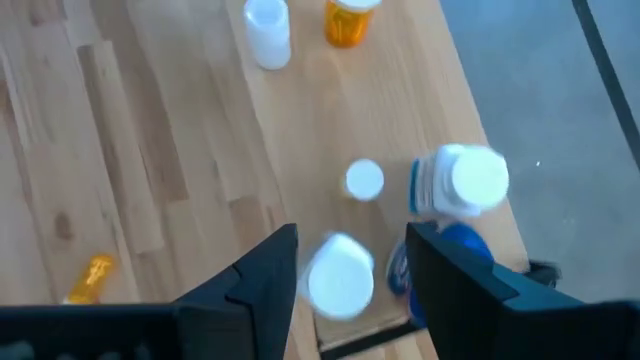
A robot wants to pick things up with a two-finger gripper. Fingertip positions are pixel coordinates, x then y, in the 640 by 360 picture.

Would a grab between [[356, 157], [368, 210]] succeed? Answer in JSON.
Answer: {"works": true}

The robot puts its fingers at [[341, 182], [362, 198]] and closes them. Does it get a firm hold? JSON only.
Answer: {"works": false, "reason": "too_narrow"}

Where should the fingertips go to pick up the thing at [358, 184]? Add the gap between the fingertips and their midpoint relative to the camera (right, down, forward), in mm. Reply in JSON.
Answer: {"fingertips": [[339, 159], [372, 211]], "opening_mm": 48, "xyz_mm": [23, 4, 249]}

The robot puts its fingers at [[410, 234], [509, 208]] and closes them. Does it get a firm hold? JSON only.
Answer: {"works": true}

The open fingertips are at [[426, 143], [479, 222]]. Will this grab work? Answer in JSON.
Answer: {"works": true}

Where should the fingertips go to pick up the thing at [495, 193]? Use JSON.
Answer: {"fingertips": [[443, 253], [456, 140]]}

